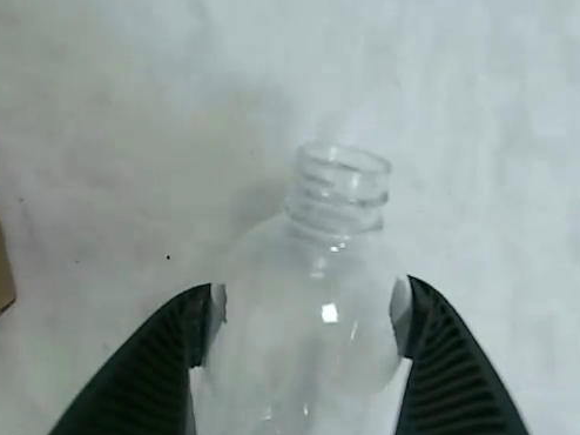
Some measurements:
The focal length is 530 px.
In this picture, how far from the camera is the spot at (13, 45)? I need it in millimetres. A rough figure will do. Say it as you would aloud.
One hundred thirty-two millimetres.
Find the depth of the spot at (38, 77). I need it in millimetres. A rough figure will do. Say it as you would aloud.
One hundred thirty-four millimetres.
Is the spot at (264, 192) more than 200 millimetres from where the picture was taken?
No.
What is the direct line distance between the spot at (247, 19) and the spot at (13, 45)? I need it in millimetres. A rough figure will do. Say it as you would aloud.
Fifty-eight millimetres.
